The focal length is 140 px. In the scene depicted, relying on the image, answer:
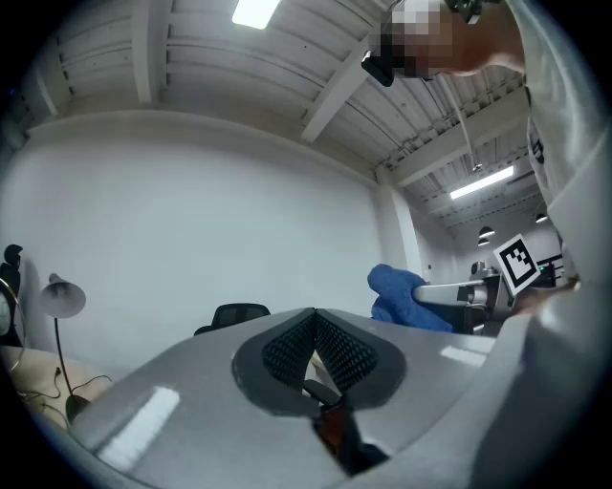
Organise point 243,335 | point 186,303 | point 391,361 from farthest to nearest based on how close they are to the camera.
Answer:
point 186,303
point 243,335
point 391,361

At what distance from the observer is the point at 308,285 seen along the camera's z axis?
1036 millimetres

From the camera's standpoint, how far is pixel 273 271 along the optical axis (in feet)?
3.03

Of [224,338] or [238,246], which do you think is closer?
[224,338]

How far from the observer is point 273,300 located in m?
0.89

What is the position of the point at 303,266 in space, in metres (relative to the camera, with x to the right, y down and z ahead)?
(-0.023, 0.177, 1.042)

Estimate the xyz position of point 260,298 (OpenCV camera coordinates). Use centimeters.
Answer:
(-28.8, 34.9, 84.6)

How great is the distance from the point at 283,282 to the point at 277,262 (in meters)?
0.14

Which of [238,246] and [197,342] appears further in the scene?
[238,246]

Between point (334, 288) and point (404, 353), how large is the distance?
1.17 meters

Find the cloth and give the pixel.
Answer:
(406, 298)

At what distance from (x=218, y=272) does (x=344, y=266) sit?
0.98 metres

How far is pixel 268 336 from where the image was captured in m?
0.07

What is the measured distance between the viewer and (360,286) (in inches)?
51.43

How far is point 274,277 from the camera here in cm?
91.9

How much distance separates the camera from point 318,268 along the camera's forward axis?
3.626 ft

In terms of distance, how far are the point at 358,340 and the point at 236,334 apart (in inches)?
2.54

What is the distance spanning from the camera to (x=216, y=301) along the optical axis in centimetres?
70.8
